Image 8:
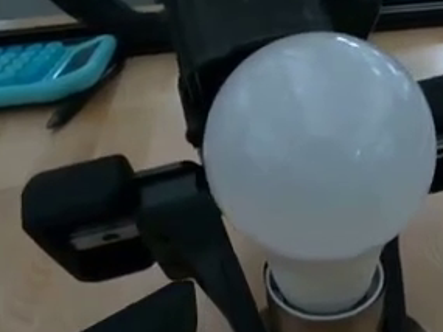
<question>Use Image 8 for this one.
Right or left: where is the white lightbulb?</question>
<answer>right</answer>
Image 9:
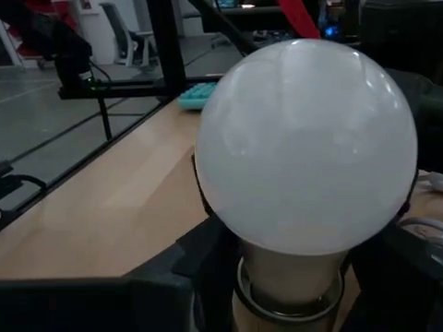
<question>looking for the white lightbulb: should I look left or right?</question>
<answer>right</answer>
